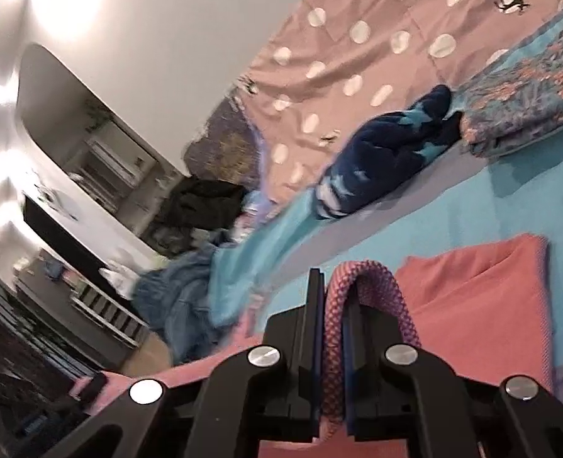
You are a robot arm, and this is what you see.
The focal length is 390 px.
Identify whichever of the surface at <138, 196> and the surface at <195, 59> lies farther from the camera.
the surface at <138, 196>
For this image, determine the depth of the surface at <141, 96>.
around 6.2 feet
Camera distance of the surface at <548, 274>?
around 0.8 feet
